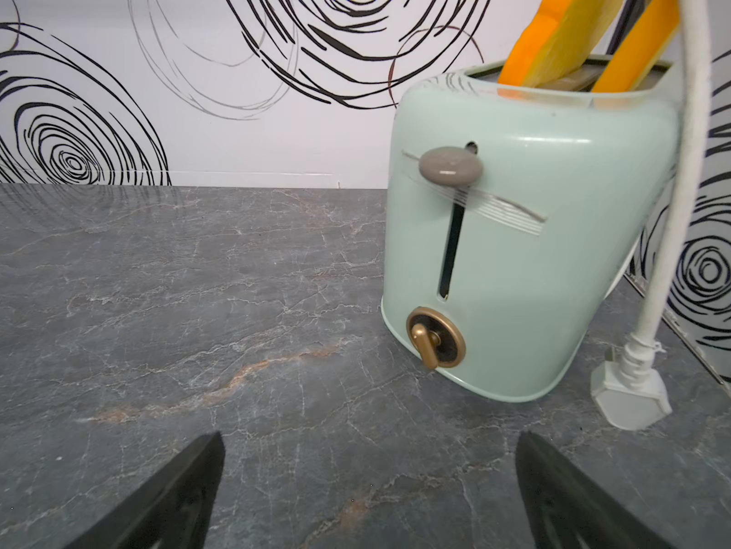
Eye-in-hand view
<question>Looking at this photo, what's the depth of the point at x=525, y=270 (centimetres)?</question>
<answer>Maybe 13.0 centimetres.</answer>
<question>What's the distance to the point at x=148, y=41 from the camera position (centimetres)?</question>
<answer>That's 39.1 centimetres.</answer>
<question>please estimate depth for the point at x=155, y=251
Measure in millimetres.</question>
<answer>The point at x=155, y=251 sits about 336 millimetres away.</answer>
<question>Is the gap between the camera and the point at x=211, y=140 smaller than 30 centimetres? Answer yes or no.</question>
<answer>No</answer>
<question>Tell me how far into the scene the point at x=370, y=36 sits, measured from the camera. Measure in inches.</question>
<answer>It's about 14.8 inches away.</answer>
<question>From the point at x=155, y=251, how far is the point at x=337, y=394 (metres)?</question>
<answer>Around 0.261 metres.</answer>
